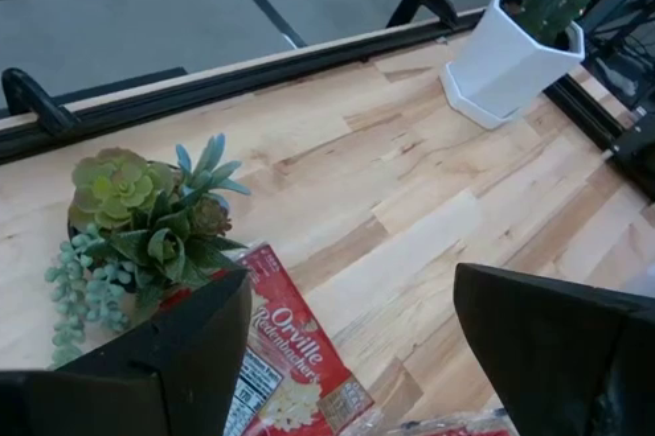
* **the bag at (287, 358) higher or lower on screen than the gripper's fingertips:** Lower.
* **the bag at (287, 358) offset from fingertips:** 29 mm to the left, 162 mm down, 172 mm forward.
